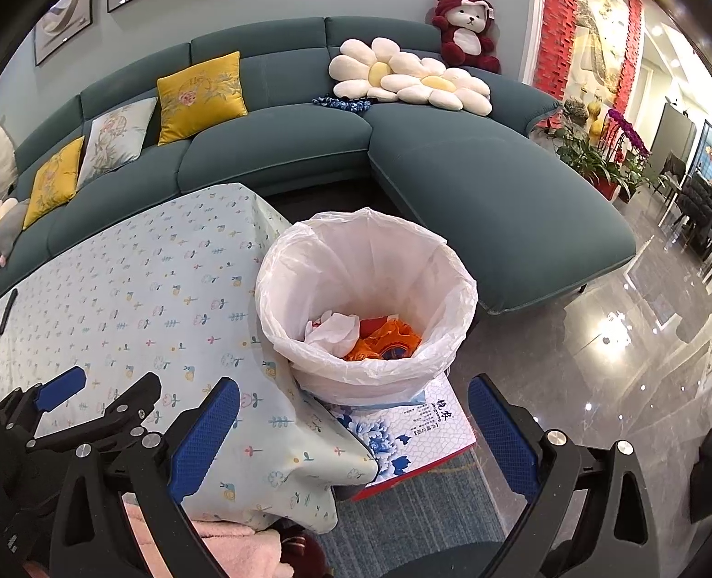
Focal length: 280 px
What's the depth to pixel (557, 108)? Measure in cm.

~91.2 cm

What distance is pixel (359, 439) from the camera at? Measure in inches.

~14.7 in

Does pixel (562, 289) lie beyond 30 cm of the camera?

yes

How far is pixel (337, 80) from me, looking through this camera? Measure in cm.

~112.2 cm

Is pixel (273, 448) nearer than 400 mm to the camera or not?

yes

